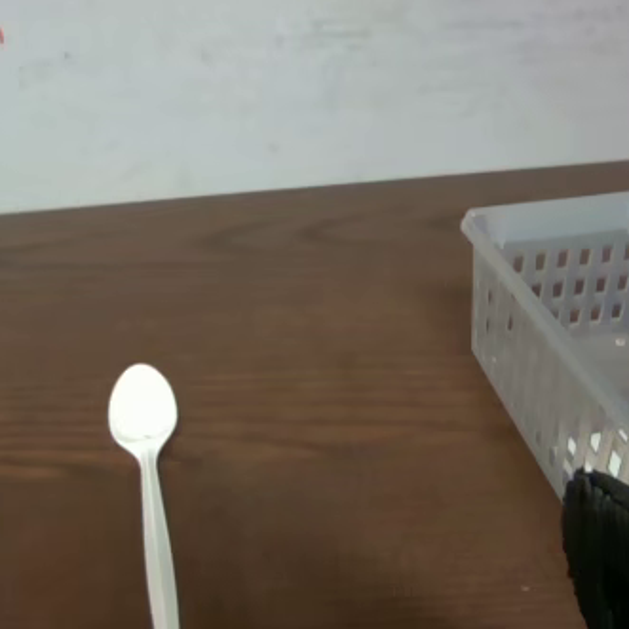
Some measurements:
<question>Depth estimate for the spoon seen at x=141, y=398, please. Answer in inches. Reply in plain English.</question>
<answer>Estimated at 14in.</answer>
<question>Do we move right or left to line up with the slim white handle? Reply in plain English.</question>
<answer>Hmm, left.</answer>
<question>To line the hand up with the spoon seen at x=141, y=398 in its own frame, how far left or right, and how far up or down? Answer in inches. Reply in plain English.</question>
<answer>It's 3in left and 6in down.</answer>
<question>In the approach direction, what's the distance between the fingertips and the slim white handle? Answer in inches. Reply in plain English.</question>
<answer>5in or so.</answer>
